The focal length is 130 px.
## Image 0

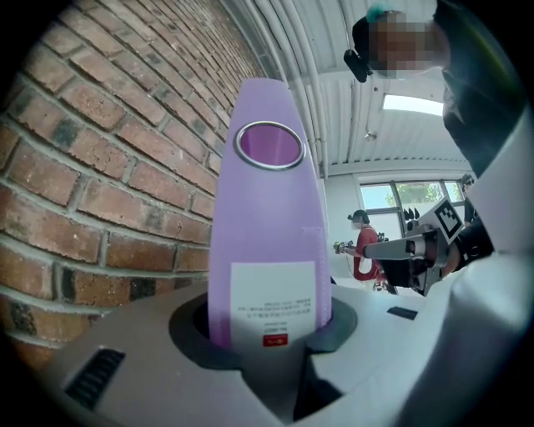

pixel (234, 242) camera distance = 62 mm
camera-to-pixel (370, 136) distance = 1272 mm
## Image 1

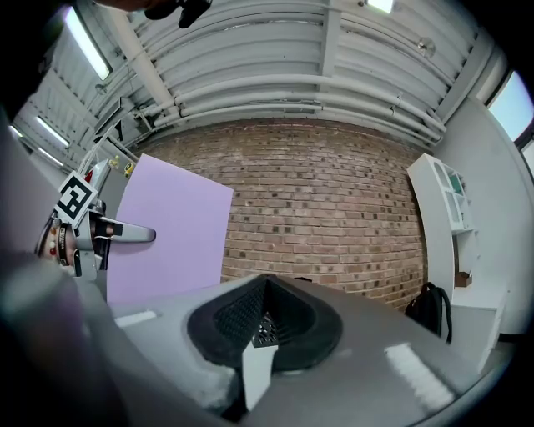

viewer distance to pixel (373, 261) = 675 mm
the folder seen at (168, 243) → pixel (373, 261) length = 1066 mm
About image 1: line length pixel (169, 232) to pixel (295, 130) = 1322 mm
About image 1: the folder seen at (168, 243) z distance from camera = 211 mm
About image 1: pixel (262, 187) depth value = 912 mm
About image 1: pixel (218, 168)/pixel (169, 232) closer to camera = pixel (169, 232)
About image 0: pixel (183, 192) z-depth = 218 mm
